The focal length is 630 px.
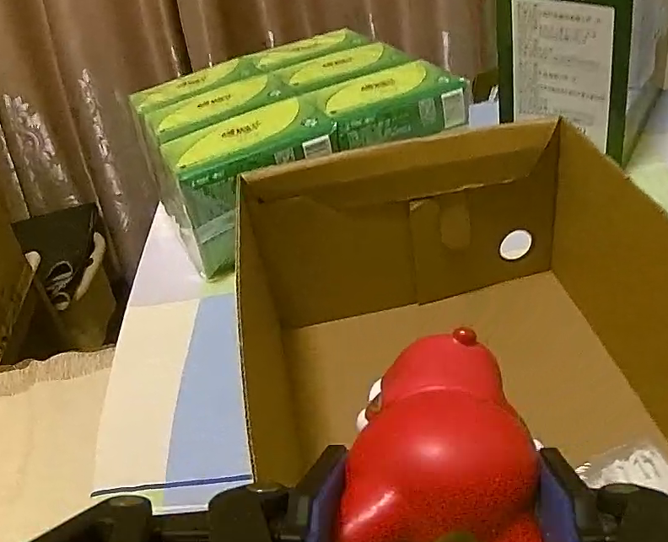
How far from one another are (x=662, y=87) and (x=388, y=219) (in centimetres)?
50.1

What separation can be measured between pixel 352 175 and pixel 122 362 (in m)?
0.22

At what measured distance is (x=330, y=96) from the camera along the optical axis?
533 mm

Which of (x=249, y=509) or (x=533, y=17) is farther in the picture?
(x=533, y=17)

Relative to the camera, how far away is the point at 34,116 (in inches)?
58.31

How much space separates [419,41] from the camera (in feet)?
4.72

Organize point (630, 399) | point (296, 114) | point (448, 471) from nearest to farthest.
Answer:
point (448, 471) < point (630, 399) < point (296, 114)

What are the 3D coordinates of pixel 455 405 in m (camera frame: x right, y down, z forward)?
(0.026, 0.029, 0.133)

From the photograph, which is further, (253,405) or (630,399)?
(630,399)

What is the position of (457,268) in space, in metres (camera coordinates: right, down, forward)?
(0.085, -0.002, 0.433)

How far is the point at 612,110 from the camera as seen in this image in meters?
0.51

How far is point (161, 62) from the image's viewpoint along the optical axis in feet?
4.72

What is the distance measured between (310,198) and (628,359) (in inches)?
8.66

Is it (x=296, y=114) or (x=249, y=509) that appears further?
(x=296, y=114)

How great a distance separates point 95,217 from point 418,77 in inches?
49.86

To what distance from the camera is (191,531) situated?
0.316ft

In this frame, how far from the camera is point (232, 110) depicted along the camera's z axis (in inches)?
21.26

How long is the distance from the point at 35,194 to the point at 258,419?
1615 mm

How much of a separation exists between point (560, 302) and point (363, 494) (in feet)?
1.11

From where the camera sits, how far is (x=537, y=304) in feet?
1.40

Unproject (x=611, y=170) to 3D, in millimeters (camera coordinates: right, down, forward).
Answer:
(154, -59, 327)

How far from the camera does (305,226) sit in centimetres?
39.9

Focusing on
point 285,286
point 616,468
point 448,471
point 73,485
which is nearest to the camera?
point 448,471
